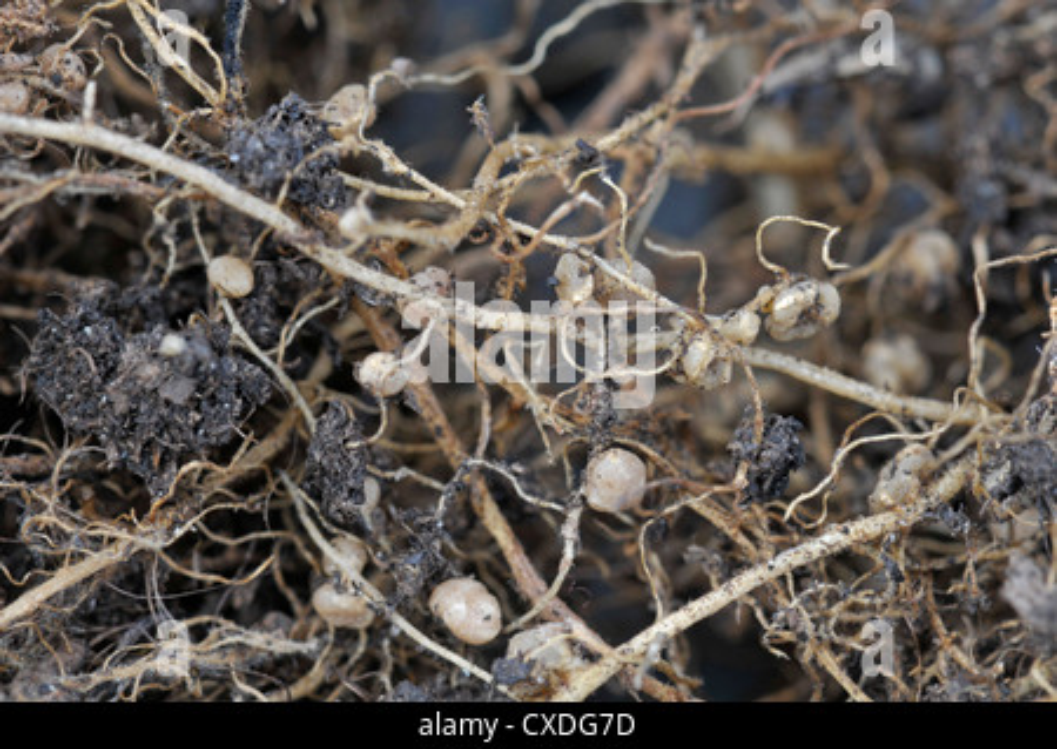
How far does the camera sit from the pale nodule cluster seen at (468, 609), in centimetres? Roughly is fine. Spell it out.
Nine centimetres

At what distance from the camera does the clump of dirt seen at (142, 386) appear, in centimetres? Roughly is fine. Spell it out.
Eight centimetres

